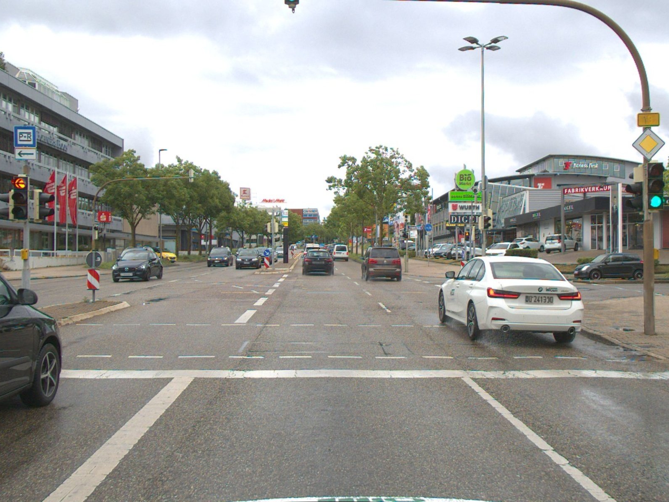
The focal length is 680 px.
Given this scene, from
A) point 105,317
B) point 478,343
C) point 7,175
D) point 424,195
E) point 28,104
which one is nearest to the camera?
point 478,343

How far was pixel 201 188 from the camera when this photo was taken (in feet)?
251

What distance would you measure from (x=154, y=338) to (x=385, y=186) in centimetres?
4897

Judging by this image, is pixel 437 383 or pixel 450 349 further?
pixel 450 349

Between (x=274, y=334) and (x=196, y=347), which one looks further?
(x=274, y=334)

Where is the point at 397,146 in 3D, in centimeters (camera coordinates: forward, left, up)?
(6009, -563, 885)

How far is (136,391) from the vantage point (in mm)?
6945

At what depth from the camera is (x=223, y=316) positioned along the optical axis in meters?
14.7

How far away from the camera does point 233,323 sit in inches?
527

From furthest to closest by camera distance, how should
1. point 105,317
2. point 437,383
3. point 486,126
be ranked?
point 486,126 → point 105,317 → point 437,383

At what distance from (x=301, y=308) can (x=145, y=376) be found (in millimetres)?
8995

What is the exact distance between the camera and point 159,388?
7.17m

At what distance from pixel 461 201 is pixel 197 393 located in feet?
186

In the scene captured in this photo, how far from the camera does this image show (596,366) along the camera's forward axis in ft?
29.9

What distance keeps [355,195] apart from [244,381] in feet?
208

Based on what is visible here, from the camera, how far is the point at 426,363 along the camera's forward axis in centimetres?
905

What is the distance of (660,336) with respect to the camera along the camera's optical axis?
39.0ft

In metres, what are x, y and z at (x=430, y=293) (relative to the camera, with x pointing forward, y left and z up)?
(22.41, -3.17, -1.35)

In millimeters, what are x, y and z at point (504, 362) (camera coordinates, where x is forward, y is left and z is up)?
(9169, -2316, -1448)

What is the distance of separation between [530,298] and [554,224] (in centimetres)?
6702

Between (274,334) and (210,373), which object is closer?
(210,373)

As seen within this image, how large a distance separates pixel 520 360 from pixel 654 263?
1494 inches

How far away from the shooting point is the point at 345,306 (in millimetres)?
17683
